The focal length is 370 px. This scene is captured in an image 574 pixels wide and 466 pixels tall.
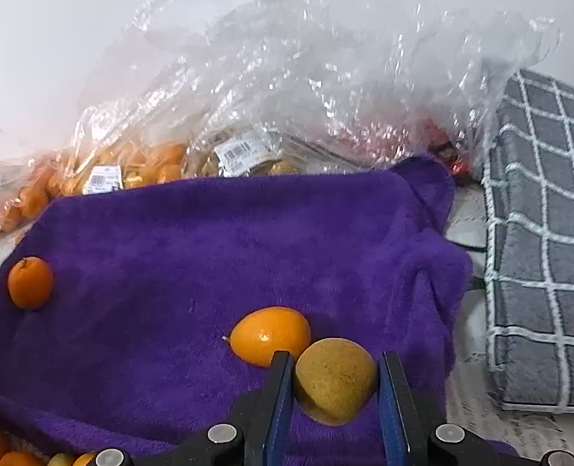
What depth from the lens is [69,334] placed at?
0.751 ft

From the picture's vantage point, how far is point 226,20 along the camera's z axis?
0.352 meters

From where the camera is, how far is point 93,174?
369 millimetres

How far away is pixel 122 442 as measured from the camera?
0.435ft

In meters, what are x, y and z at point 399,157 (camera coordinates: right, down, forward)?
(0.090, -0.063, 0.288)

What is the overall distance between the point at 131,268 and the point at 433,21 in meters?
0.289

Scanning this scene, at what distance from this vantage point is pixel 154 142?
0.366 m

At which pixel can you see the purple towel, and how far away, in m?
(183, 280), 0.255 m

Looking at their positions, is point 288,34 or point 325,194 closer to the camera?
point 325,194

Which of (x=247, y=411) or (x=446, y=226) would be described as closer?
(x=247, y=411)

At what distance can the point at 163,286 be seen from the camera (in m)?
0.252

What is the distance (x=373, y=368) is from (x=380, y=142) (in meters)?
0.230

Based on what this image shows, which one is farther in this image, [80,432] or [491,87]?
[491,87]

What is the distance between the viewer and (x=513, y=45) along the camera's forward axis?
243mm

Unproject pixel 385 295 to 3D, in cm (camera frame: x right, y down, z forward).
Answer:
(5.6, 3.5, 20.6)

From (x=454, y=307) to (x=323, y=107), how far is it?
0.711 ft

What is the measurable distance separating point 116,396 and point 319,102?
11.10 inches

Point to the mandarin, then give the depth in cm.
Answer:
(30,281), 24.0 cm

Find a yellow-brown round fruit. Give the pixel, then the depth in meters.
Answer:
(336,380), 0.101 meters

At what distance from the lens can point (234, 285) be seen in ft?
0.796

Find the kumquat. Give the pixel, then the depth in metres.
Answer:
(270, 334), 0.177 metres
